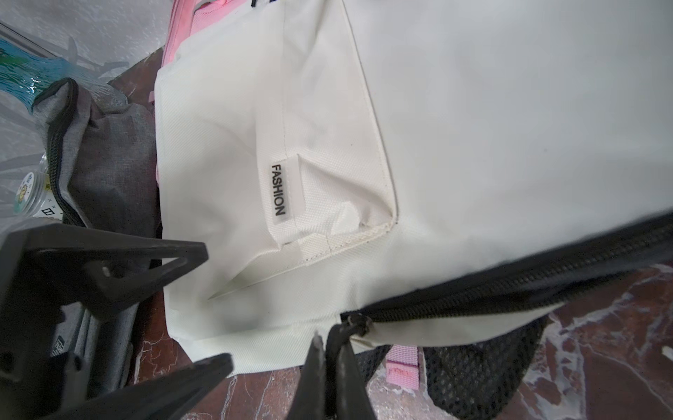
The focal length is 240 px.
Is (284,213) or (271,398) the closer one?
(284,213)

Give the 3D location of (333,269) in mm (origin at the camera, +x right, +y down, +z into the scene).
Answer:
(3, 29, 126)

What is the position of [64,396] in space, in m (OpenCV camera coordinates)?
(-0.130, 0.085, 0.116)

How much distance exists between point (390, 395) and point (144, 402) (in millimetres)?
173

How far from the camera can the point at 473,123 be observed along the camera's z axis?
4.49 inches

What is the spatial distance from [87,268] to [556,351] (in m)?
0.297

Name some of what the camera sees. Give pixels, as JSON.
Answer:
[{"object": "black zipper", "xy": [509, 280]}]

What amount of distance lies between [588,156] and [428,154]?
2.30 inches

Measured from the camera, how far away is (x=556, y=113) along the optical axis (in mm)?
102

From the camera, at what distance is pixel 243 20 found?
0.222m

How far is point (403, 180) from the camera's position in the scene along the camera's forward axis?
116 millimetres

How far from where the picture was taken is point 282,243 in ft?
0.446

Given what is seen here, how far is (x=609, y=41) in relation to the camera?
0.104 meters

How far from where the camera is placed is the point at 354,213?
0.115 metres

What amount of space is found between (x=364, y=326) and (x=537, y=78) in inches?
5.35

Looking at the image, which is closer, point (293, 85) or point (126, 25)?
point (293, 85)

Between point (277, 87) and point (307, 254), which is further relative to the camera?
point (277, 87)

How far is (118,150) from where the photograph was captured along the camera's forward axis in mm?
329
